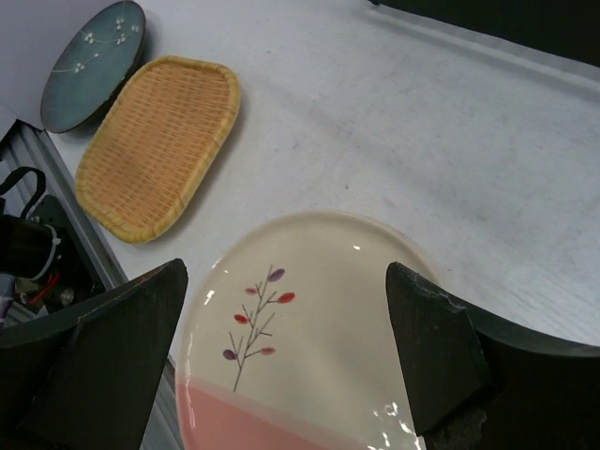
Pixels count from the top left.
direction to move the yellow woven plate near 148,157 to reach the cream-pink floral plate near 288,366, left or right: right
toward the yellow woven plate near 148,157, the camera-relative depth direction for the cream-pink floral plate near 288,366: farther
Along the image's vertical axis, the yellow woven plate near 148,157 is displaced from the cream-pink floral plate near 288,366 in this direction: up.
